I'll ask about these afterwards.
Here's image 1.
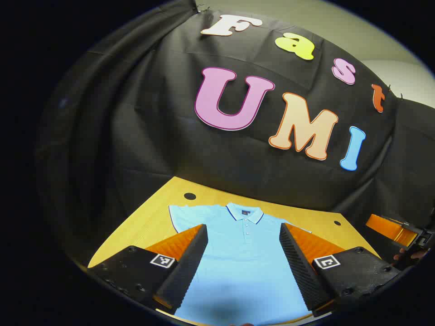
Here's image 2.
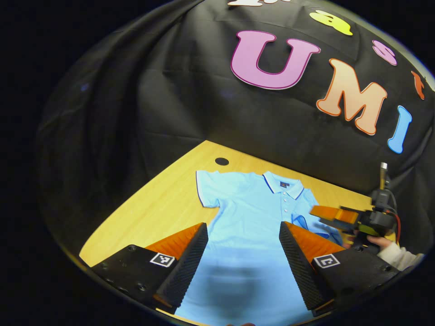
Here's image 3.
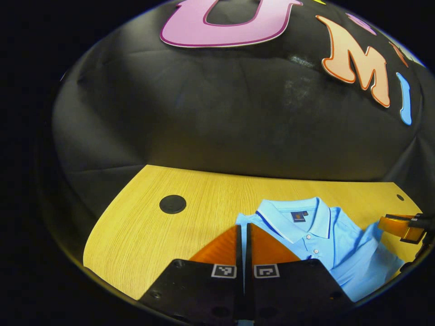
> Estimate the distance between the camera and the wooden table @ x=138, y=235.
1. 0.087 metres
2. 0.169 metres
2
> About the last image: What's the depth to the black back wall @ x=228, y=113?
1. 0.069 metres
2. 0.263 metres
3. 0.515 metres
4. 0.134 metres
2
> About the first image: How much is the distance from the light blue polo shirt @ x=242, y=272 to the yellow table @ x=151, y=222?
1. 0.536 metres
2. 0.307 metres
2
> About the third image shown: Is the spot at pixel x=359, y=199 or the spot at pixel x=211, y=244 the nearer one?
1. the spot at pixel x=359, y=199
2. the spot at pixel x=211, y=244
2
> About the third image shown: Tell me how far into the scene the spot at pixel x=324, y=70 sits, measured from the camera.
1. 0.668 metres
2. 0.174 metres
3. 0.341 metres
2
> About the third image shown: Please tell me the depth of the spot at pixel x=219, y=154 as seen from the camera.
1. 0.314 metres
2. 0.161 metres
1
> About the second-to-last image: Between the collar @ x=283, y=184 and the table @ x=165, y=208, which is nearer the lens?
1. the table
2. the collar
1
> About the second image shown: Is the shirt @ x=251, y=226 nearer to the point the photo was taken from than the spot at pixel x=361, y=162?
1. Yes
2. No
1
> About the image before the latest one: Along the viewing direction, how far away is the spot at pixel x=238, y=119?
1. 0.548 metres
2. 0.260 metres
1
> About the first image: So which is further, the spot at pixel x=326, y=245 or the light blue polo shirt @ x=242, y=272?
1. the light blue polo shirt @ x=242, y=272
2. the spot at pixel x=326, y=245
1
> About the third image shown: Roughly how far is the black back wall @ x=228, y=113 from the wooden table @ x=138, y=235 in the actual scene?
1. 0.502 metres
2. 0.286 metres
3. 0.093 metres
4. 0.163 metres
2
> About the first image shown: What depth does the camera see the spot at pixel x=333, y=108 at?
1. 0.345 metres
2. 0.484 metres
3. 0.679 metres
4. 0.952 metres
2
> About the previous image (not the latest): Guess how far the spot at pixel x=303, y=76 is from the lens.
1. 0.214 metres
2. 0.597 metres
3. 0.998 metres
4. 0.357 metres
4
